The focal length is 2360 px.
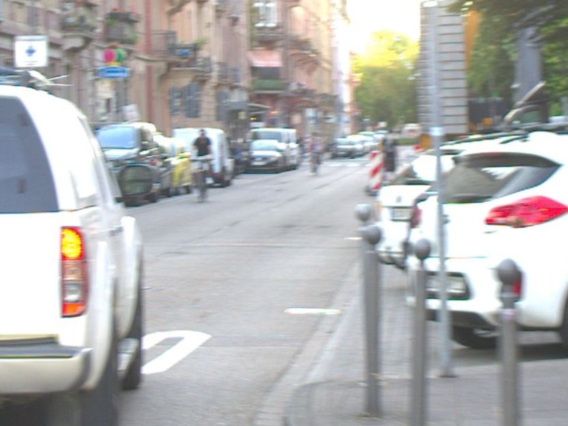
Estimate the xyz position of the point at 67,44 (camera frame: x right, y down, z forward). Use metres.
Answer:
(-5.47, -4.23, 59.42)

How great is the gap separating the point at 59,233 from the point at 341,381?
5.44m

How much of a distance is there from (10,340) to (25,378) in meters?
0.18

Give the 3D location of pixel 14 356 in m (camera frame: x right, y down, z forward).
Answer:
(-1.11, 0.59, 9.72)

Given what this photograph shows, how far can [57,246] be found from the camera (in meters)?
9.67

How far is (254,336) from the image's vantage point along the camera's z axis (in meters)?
18.8

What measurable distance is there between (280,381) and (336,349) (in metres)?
2.83

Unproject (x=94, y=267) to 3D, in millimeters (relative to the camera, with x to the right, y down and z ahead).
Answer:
(-789, 224, 9791)

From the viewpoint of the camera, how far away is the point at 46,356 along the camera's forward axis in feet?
31.8

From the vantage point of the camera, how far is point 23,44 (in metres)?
58.0

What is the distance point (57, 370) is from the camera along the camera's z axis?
9.59 metres

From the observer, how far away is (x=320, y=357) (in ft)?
55.9

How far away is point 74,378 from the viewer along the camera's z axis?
9.61 meters

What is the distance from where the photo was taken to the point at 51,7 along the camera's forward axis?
62299 millimetres

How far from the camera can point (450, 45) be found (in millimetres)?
72140
